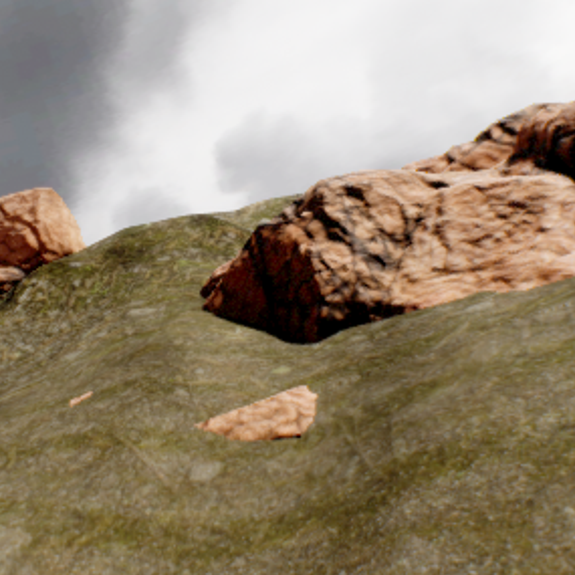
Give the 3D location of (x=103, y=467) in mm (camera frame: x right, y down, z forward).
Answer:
(-4377, 4180, 15055)

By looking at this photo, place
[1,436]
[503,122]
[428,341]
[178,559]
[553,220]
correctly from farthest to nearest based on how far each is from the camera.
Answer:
1. [503,122]
2. [553,220]
3. [1,436]
4. [428,341]
5. [178,559]

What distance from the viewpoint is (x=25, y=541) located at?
41.3 ft

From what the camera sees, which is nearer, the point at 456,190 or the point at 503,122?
the point at 456,190

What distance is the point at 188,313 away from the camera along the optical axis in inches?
1135

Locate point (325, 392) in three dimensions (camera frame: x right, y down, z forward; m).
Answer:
(0.79, 2.58, 17.15)

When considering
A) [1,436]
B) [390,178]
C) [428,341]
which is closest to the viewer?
[428,341]

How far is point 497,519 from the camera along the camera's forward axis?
9.28 m

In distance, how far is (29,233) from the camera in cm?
5163

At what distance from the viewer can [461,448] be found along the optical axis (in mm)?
11208

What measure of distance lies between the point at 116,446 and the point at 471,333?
29.2 feet

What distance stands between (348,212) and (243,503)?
51.0ft

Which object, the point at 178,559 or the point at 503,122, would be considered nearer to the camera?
the point at 178,559

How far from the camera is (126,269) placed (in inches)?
1637

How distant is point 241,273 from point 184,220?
21354 mm

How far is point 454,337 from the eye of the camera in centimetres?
1664

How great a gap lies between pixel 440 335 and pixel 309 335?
610cm

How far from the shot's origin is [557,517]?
29.2 feet

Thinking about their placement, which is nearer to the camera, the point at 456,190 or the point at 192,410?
the point at 192,410

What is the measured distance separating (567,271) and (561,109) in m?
11.3

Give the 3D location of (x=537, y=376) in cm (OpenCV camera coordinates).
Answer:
(426, 150, 1278)

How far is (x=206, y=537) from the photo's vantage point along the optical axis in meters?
12.2

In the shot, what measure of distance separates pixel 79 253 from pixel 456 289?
3644 cm
